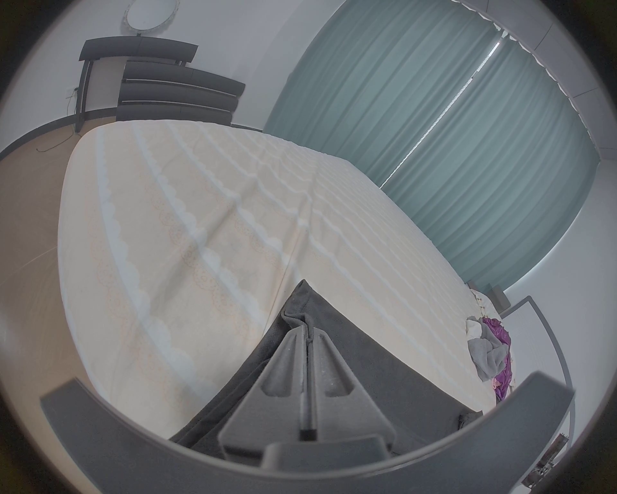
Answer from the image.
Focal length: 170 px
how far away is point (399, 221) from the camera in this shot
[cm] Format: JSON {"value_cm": 75.4}
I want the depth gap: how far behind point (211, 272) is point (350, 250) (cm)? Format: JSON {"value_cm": 16.1}
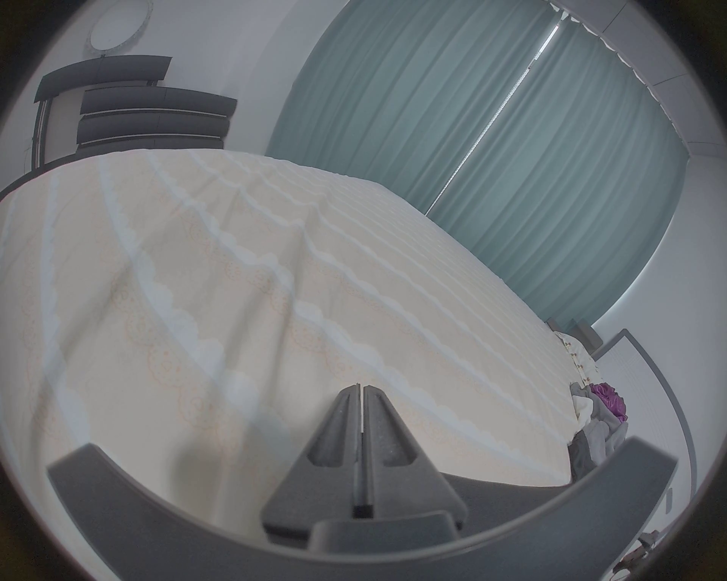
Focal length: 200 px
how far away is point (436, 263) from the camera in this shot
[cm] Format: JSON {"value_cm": 40.3}
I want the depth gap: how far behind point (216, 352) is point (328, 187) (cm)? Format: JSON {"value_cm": 34.3}
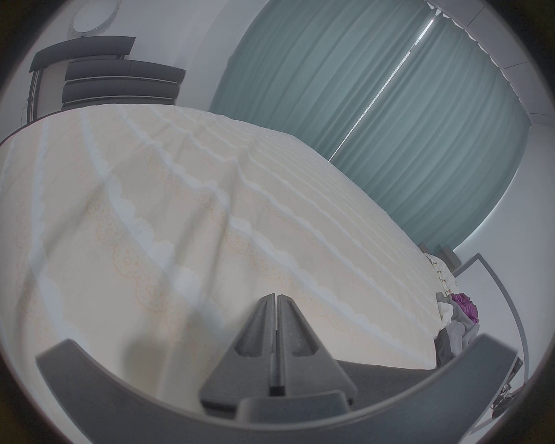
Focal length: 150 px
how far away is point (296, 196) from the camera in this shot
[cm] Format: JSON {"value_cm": 24.9}
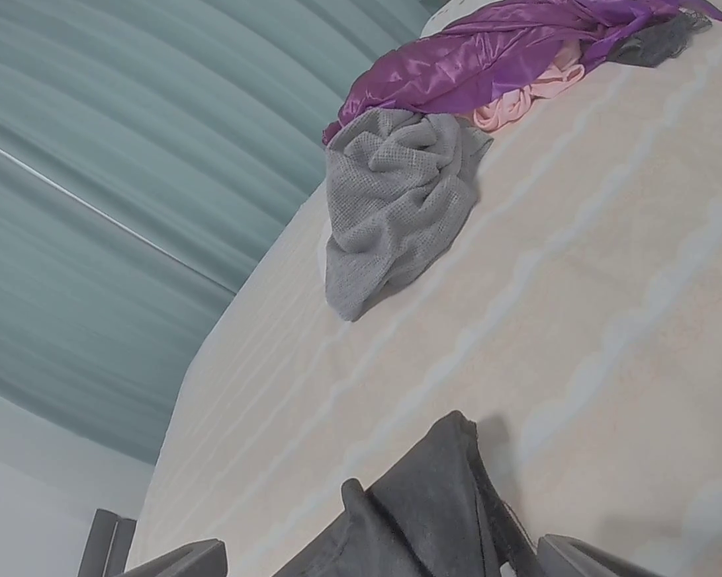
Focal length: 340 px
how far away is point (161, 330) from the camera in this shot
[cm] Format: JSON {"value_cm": 164.9}
